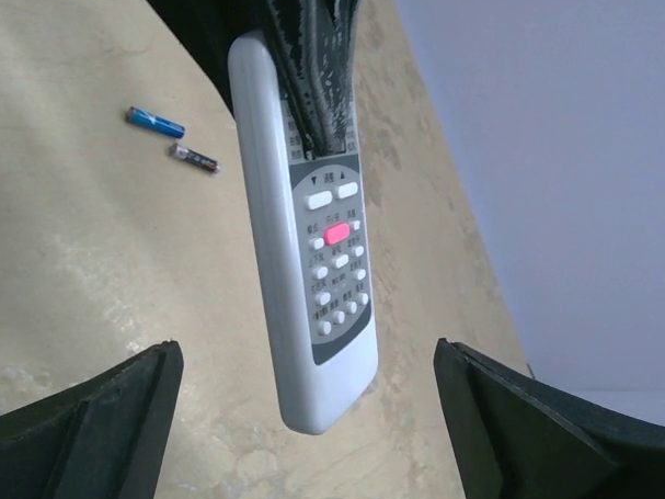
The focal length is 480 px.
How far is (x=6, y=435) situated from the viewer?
0.068 metres

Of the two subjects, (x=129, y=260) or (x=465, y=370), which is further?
(x=129, y=260)

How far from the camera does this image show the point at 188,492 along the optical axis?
318 mm

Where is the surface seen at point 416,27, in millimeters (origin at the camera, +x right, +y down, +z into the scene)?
(132, -349, 759)

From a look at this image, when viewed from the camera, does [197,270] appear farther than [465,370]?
Yes

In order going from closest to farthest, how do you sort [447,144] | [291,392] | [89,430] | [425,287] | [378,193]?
1. [89,430]
2. [291,392]
3. [378,193]
4. [425,287]
5. [447,144]

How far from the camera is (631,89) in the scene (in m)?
0.662

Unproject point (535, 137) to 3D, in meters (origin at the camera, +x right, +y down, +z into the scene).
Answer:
(0.314, -0.173, 0.750)

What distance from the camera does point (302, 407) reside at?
156 mm

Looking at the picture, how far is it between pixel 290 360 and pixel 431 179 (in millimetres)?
602

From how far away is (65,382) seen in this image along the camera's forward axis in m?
0.269

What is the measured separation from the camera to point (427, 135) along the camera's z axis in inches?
28.90

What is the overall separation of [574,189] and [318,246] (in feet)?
2.361

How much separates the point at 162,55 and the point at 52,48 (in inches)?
3.40

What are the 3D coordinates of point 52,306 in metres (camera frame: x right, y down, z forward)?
(-0.165, 0.034, 0.272)

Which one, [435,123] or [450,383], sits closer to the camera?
[450,383]

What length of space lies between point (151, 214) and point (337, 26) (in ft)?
0.767

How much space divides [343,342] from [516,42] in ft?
2.239

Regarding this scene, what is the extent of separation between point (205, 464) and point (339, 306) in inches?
9.16

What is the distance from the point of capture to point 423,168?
2.295ft

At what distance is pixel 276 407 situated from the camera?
1.294ft

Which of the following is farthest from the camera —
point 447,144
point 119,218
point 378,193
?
point 447,144

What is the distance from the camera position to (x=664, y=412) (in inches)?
31.25
